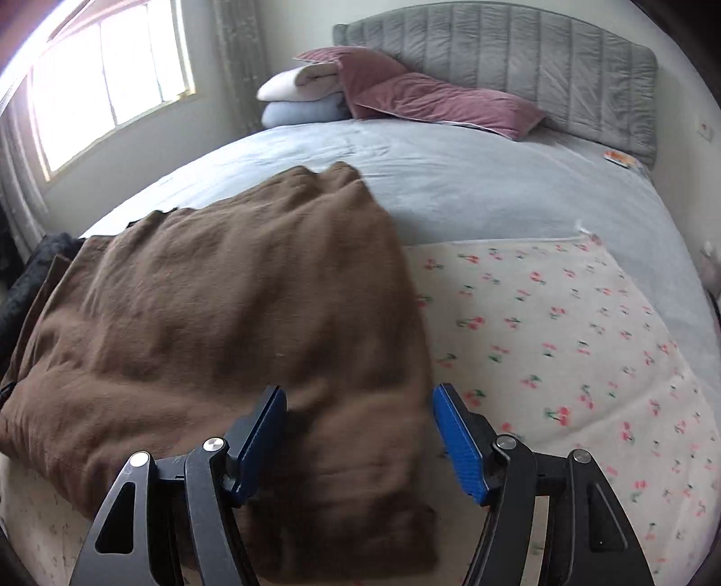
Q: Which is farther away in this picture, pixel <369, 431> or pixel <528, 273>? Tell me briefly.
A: Pixel <528, 273> is further away.
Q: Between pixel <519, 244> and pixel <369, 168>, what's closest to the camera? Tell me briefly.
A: Closer: pixel <519, 244>
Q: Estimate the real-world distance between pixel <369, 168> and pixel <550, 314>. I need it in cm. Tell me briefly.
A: About 38.5cm apart.
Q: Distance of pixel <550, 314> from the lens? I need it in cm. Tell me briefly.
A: 17.7cm from the camera.
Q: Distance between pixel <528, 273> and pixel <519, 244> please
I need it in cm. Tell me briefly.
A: Best guess: 4.8cm.
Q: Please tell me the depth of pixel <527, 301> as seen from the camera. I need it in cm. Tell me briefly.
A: I'd say 18.9cm.
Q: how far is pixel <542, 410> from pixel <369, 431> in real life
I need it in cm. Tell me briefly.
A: It comes to 10.4cm.
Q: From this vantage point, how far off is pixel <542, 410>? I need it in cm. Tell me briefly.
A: 13.0cm or so.
